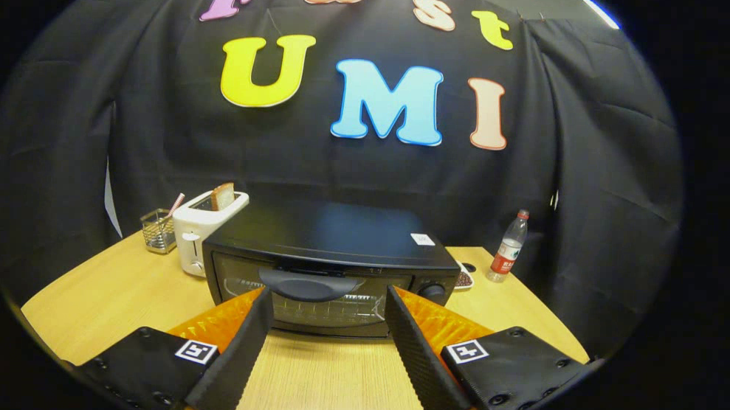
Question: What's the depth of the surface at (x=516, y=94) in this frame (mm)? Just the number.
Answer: 741

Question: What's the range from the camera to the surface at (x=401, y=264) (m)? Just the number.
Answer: 0.259

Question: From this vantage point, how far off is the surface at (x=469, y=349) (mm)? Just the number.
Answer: 69

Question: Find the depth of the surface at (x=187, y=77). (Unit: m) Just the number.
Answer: 0.578

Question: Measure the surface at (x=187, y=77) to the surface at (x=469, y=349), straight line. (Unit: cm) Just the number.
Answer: 103.0

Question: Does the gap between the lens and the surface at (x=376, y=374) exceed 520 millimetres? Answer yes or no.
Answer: No.

